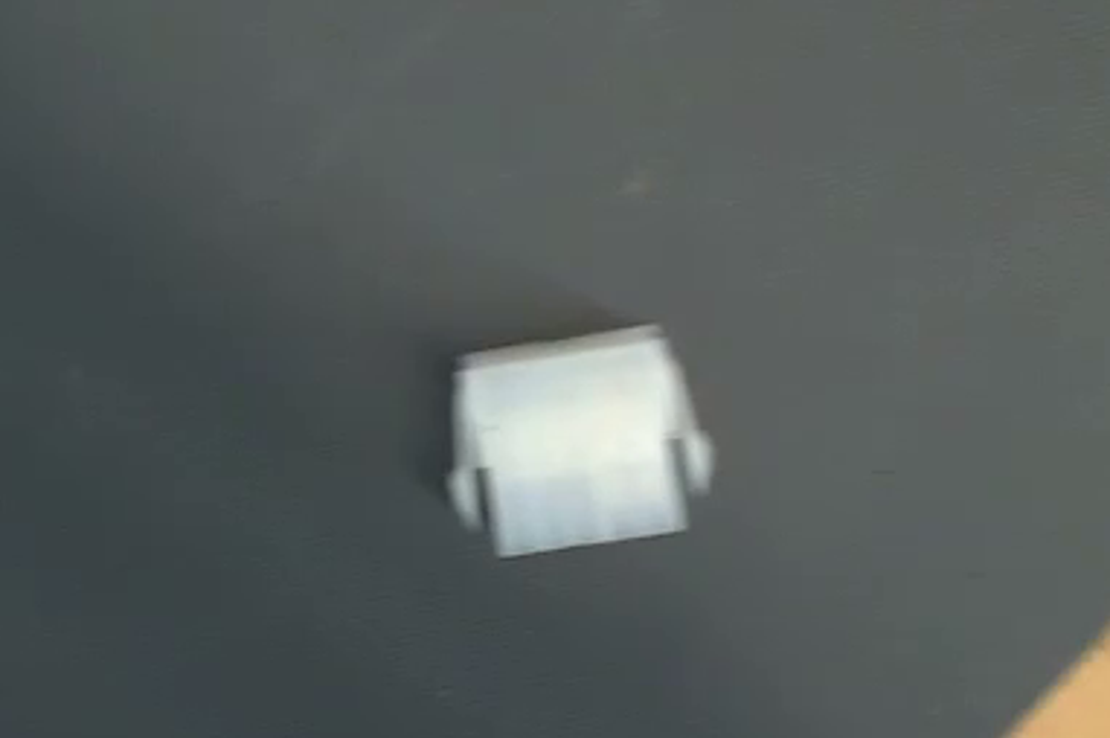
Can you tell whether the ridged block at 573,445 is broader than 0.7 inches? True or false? true
